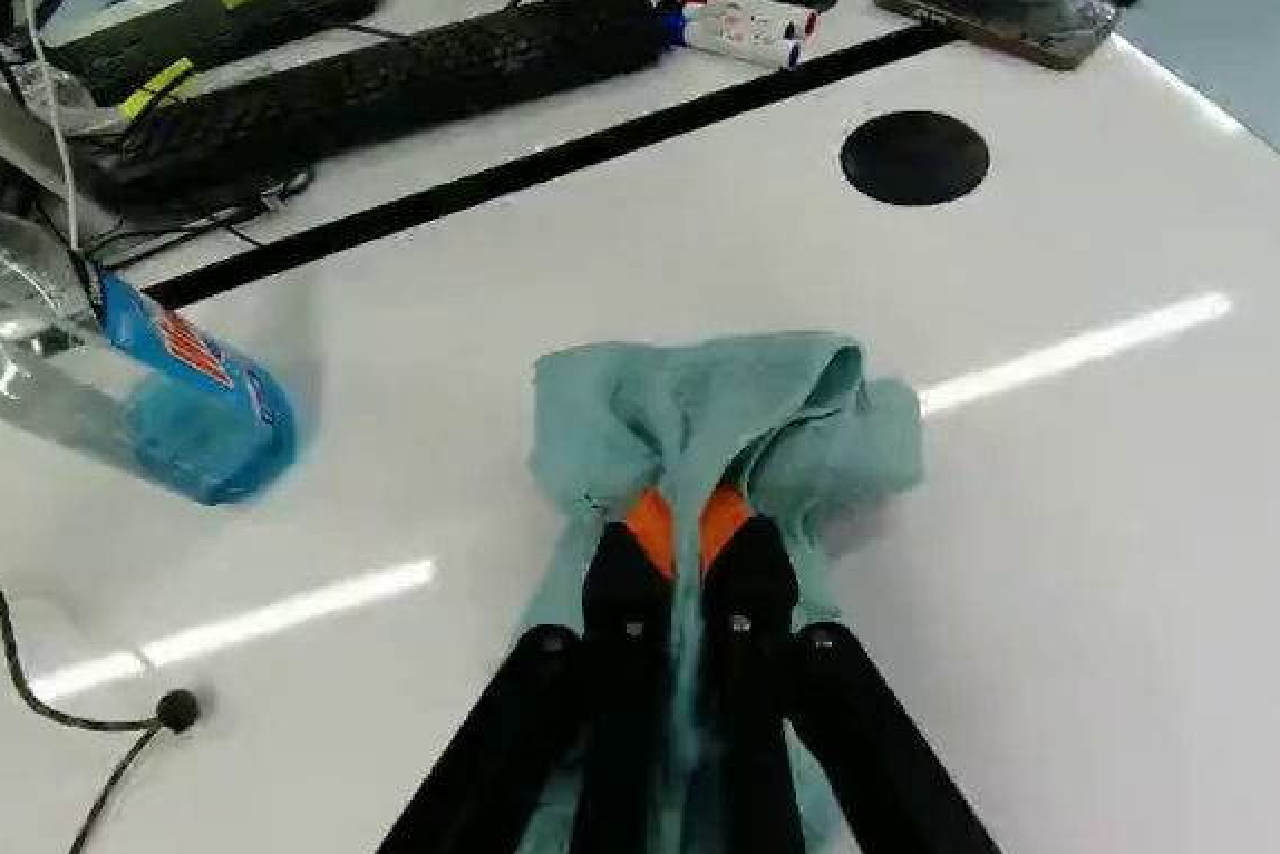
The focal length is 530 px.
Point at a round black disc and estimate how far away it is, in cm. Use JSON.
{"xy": [913, 159], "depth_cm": 33.9}
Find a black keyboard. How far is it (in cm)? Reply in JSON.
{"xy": [420, 92], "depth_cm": 39.9}
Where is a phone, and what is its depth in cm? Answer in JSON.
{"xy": [997, 3], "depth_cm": 38.2}
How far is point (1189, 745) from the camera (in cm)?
18.6
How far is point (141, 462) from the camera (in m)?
0.239
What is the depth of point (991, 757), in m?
0.193
